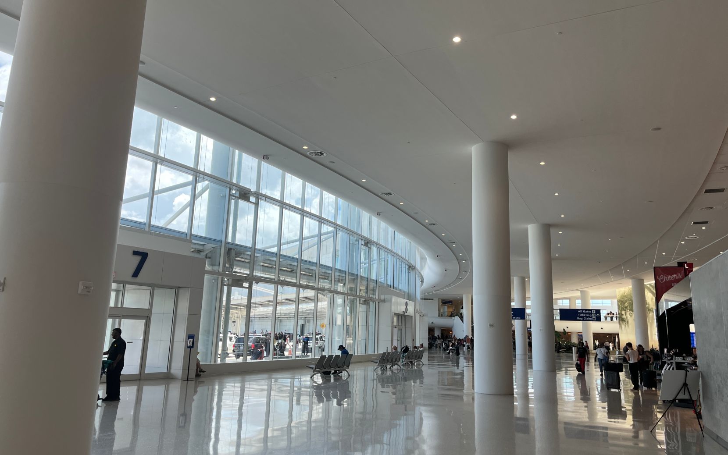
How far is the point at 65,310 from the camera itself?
3.55 metres

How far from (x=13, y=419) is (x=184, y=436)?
333 centimetres

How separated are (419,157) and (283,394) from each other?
6.91 m

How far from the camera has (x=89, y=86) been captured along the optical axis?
389 cm

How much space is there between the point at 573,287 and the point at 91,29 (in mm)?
48848

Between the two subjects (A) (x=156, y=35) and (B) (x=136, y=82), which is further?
(A) (x=156, y=35)

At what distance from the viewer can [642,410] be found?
32.4 ft

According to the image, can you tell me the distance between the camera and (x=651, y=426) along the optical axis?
26.0ft

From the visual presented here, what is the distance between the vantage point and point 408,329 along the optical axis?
32.5 metres

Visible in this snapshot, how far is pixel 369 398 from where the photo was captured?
10.4m

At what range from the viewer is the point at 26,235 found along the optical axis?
11.5 ft

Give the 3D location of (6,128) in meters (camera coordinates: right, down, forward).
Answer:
(-2.74, -0.76, 3.77)

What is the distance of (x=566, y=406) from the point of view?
396 inches

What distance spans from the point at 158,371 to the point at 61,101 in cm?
1136

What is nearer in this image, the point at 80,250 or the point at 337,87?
the point at 80,250

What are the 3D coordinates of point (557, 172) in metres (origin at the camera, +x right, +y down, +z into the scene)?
(5.60, -1.60, 14.27)

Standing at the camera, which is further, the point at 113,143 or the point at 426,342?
the point at 426,342

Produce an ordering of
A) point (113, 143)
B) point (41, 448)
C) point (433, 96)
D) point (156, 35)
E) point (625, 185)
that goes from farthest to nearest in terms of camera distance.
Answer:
point (625, 185), point (433, 96), point (156, 35), point (113, 143), point (41, 448)

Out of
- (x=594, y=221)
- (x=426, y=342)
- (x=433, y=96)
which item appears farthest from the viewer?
(x=426, y=342)

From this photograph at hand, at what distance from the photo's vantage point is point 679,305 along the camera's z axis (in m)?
17.2

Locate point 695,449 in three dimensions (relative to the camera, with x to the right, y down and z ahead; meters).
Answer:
(4.27, 2.86, 6.34)

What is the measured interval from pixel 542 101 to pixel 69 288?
9.01 m

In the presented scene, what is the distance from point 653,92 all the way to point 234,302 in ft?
44.9
